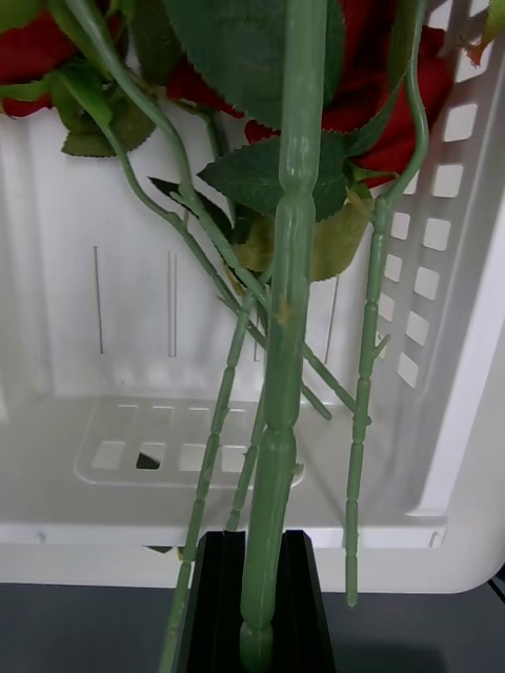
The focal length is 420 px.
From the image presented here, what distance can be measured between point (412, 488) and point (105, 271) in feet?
0.740

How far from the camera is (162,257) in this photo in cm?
26.6

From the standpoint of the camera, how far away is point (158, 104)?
0.778 ft

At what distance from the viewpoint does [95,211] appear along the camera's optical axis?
25.5 centimetres

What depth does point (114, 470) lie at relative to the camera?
240 millimetres

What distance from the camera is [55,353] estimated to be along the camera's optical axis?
28.8cm

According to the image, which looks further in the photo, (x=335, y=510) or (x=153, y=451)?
(x=153, y=451)

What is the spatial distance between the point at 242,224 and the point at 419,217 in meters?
0.096

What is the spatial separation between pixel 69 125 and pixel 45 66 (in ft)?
0.134

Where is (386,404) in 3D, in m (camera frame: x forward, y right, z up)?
(0.257, 0.087, -0.041)

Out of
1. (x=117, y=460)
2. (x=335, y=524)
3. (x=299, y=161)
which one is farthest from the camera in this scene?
(x=117, y=460)

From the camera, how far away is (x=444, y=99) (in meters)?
0.197

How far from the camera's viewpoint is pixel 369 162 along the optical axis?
198 millimetres

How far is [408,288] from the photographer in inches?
9.18

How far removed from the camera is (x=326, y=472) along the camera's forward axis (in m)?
0.248

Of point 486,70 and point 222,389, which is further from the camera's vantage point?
point 222,389

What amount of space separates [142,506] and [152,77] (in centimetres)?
23.2

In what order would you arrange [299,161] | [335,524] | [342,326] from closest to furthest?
[299,161]
[335,524]
[342,326]

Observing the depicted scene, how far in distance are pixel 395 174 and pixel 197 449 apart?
195mm

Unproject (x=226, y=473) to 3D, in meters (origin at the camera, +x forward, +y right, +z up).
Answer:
(0.242, -0.012, -0.080)

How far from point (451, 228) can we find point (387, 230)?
6.4 cm

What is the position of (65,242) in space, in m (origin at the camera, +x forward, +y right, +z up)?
(0.262, -0.115, 0.061)
